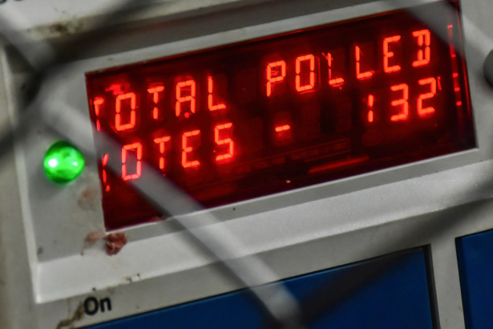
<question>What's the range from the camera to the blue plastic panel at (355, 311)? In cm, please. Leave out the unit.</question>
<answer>32.6</answer>
